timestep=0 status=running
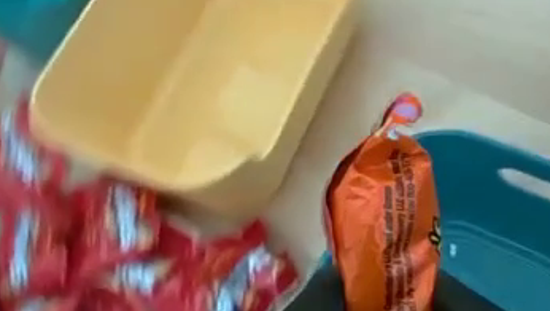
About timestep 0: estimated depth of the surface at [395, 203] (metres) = 0.090
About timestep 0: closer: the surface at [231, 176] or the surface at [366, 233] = surface at [366, 233]
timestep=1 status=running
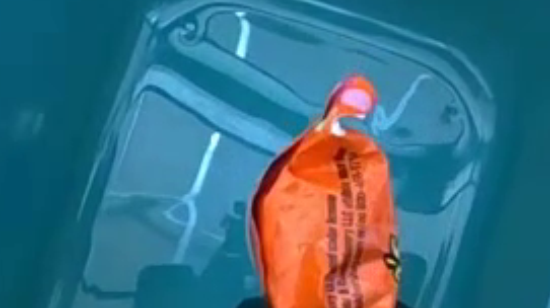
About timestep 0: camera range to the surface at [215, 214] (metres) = 0.334
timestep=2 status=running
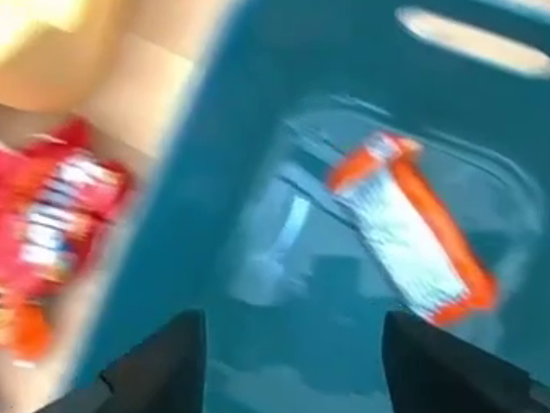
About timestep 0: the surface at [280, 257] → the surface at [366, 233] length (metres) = 0.209
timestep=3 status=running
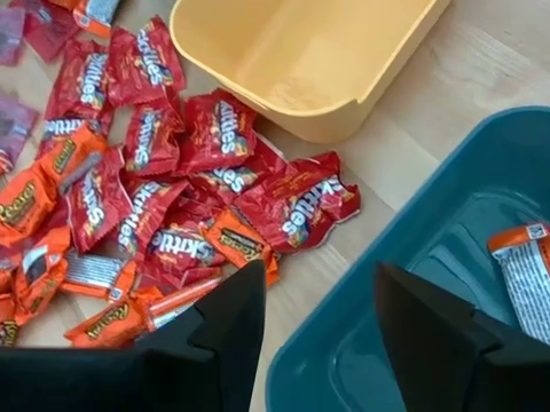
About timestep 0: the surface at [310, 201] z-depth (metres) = 0.318
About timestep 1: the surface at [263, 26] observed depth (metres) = 0.204
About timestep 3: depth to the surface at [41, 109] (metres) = 0.382
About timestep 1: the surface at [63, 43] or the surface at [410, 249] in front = surface at [63, 43]
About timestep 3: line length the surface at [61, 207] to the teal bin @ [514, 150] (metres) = 0.350
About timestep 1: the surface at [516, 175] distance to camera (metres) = 0.190
